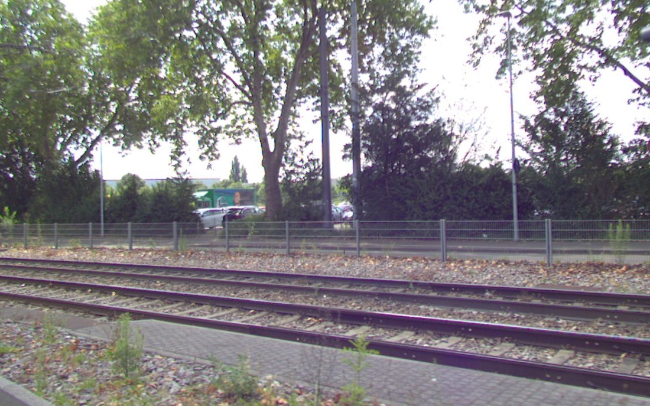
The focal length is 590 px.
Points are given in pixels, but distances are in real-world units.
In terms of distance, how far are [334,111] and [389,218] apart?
13.4m

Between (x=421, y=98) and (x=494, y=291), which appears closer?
(x=494, y=291)

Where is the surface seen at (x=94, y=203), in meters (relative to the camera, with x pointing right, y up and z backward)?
(-16.15, 0.01, -41.77)

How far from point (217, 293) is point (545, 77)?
18.9 metres

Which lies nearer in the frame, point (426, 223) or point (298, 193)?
point (426, 223)

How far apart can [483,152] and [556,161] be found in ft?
10.1

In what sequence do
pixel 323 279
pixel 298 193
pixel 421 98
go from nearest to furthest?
pixel 323 279, pixel 421 98, pixel 298 193

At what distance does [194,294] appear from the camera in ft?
41.9

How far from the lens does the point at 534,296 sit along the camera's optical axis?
32.7 ft

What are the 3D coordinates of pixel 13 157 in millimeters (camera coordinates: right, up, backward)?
(-25670, 3679, -49239)

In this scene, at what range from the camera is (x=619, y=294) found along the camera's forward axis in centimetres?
1073

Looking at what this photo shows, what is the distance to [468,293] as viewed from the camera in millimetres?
10632

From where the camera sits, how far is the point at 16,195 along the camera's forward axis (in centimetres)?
4670

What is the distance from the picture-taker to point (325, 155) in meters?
29.6

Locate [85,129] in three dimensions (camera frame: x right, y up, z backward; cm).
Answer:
(-1677, 502, -4174)

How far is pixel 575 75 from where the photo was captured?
21.7m

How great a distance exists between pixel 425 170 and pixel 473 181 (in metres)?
2.11

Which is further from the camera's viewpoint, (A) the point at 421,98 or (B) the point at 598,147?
(A) the point at 421,98

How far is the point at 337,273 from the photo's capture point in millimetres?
14973

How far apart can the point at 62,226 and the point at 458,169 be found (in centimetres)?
3009

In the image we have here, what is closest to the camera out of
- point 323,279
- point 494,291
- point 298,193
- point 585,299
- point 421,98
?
point 585,299

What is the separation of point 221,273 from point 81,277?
4583 millimetres

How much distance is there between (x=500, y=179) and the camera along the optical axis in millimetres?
24024
